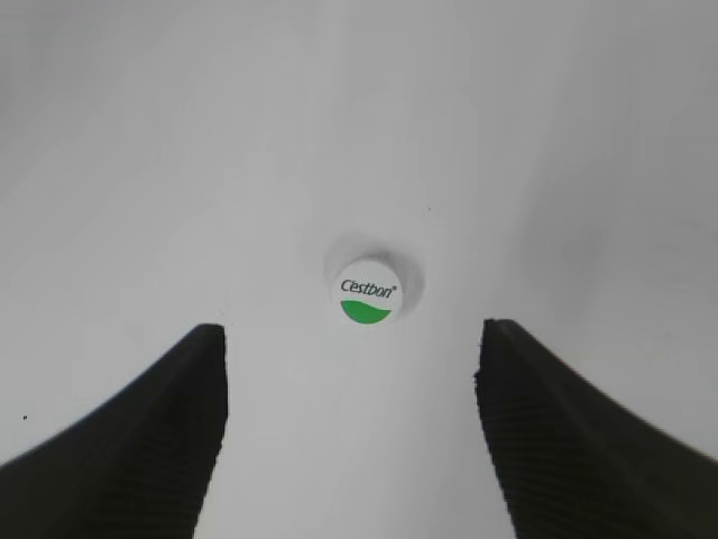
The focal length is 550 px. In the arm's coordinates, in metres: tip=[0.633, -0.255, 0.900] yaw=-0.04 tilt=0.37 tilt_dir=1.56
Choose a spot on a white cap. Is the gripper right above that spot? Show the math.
White cap: at (367, 294)
Where the gripper would land: (355, 298)
Error right in the image ≈ 0.005 m
Error up in the image ≈ 0.001 m
Image right, in the arm's axes = (cos(yaw), sin(yaw)) = (cos(-0.04), sin(-0.04)) = (0.999, -0.040)
Image up, in the arm's axes = (-sin(yaw), cos(yaw)) = (0.040, 0.999)
Move = error right · image right + error up · image up = 0.005 · (0.999, -0.040) + 0.001 · (0.040, 0.999) = (0.005, 0.001) m
Target = tip + move = (0.633, -0.255) + (0.005, 0.001) = (0.638, -0.254) m
Distance to move = √(0.005² + 0.001²) = 0.005 m
Lined up (within 0.02 m)? 0.005 < 0.02, so yes
